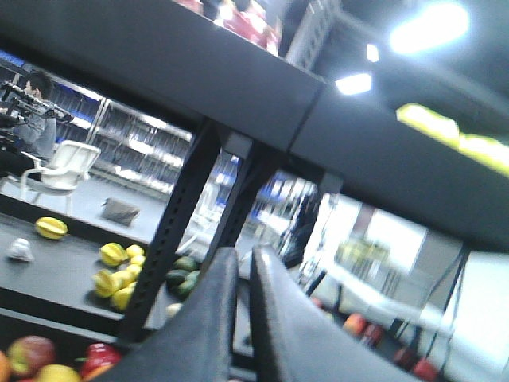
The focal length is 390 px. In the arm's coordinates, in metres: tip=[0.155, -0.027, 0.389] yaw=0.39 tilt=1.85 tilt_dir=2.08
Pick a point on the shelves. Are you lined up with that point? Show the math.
Shelves: pixel (238, 87)
Spot straight below the gripper: (245, 272)
Gap right in the picture ≈ -0.041 m
Gap up in the picture ≈ 0.377 m
Picture right, in the arm's axes = (cos(yaw), sin(yaw)) = (cos(0.39), sin(0.39)) = (0.925, 0.380)
Picture up, in the arm's axes = (-sin(yaw), cos(yaw)) = (-0.380, 0.925)
Move = gap right · picture right + gap up · picture up = -0.041 · (0.925, 0.380) + 0.377 · (-0.380, 0.925) = (-0.181, 0.333) m
New position = tip + move = (0.155, -0.027) + (-0.181, 0.333) = (-0.026, 0.306) m
Distance to move = √((-0.181)² + 0.333²) = 0.379 m
Lined up (within 0.02 m)? 0.379 ≥ 0.02, so no
